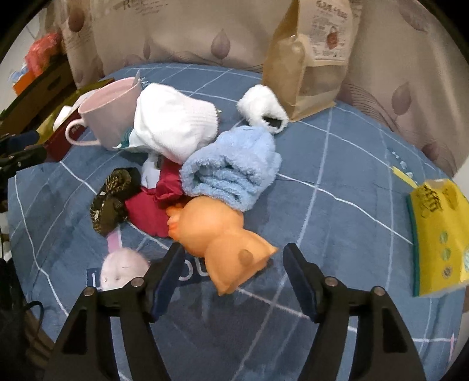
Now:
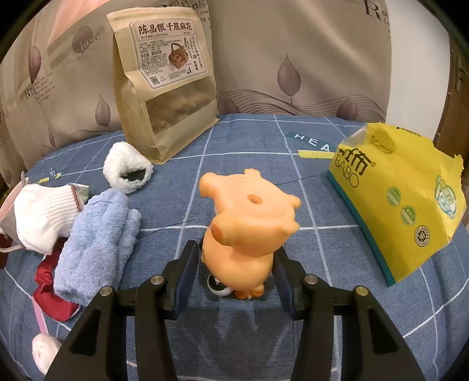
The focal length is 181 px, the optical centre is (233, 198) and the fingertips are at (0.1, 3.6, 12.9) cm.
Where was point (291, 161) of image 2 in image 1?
[387, 172]
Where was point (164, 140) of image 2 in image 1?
[301, 103]
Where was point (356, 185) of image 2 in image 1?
[425, 216]
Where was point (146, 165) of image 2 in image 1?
[284, 118]
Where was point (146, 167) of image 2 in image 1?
[283, 120]
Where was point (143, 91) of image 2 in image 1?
[308, 57]
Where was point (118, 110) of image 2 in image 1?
[266, 54]
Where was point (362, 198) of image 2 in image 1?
[425, 227]
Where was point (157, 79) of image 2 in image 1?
[316, 51]
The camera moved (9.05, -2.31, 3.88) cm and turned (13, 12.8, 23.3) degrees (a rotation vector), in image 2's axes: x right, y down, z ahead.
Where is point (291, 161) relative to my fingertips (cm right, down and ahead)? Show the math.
In image 1: (387, 172)
Lens distortion: too large to triangulate
Estimated depth ≈ 22.9 cm
Right of the camera ≈ 7.7 cm
Down from the camera ≈ -4.9 cm
From the fingertips = (right, down, depth) − fingertips = (7.7, -4.9, 22.9) − (0.1, 3.6, 12.9) = (7.6, -8.5, 10.0) cm
Would closing now pinch that exact spot? no
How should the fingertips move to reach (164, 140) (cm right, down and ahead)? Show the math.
In image 1: (301, 103)
Lens distortion: too large to triangulate
Estimated depth ≈ 23.0 cm
Right of the camera ≈ -9.7 cm
Down from the camera ≈ -8.2 cm
From the fingertips = (right, down, depth) − fingertips = (-9.7, -8.2, 23.0) − (0.1, 3.6, 12.9) = (-9.8, -11.8, 10.1) cm
Would closing now pinch that exact spot? no
